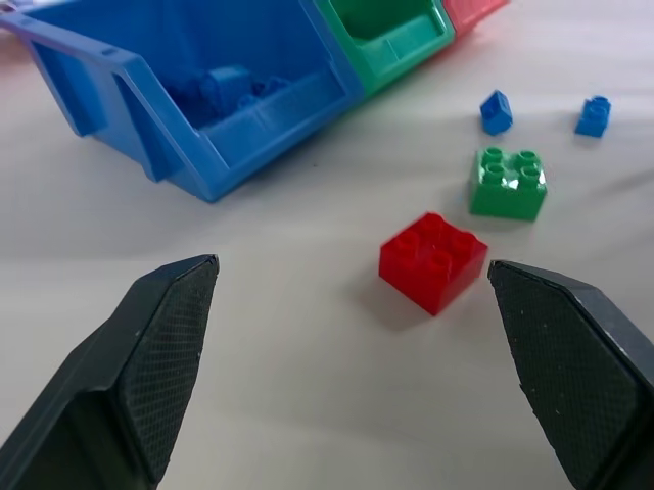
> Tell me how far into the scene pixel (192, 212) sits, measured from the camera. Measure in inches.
9.0 in
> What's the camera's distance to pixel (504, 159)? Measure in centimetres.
21.4 cm
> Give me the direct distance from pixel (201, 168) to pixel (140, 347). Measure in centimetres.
14.8 cm
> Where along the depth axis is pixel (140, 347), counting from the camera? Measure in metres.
0.062 m
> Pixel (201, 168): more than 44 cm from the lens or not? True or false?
false
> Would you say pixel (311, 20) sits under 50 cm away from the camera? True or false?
true
